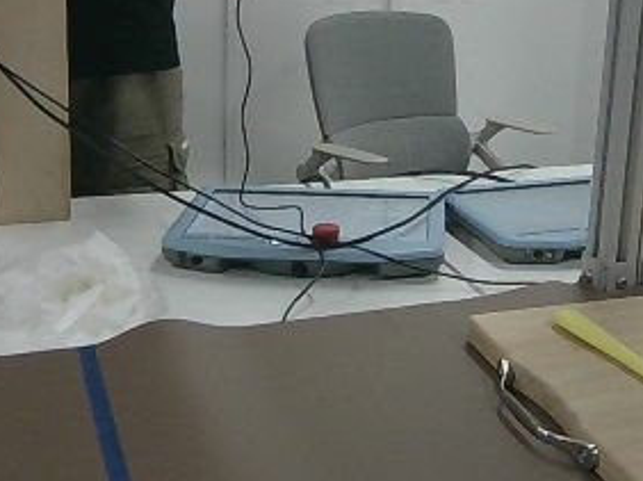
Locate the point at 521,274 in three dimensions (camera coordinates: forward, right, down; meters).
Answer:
(1.128, 0.213, 0.037)

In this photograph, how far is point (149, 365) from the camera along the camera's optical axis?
2.205ft

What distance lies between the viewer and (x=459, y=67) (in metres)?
2.842

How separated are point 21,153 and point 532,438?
829mm

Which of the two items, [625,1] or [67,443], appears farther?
[625,1]

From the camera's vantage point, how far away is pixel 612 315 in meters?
0.714

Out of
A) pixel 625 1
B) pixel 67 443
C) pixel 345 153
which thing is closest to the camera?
pixel 67 443

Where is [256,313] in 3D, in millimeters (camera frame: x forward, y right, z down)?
(1028, -60, 68)

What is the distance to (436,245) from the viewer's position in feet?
3.702

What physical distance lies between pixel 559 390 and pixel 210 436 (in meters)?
0.196

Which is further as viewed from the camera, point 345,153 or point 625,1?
point 345,153

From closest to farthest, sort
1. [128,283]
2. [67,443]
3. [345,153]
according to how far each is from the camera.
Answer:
[67,443]
[128,283]
[345,153]

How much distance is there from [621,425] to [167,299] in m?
0.586

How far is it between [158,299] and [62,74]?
1.124 feet

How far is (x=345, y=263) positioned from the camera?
1.097 m

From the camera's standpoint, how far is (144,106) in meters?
1.647

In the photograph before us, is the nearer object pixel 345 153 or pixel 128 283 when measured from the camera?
pixel 128 283

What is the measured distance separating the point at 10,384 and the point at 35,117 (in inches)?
25.32

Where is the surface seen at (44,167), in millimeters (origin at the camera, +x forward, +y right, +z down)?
(1265, -314, -86)

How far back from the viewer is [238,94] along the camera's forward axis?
267.0cm

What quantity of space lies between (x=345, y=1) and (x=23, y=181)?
1567 millimetres

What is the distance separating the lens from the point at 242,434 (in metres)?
0.600

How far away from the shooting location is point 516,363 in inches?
25.37
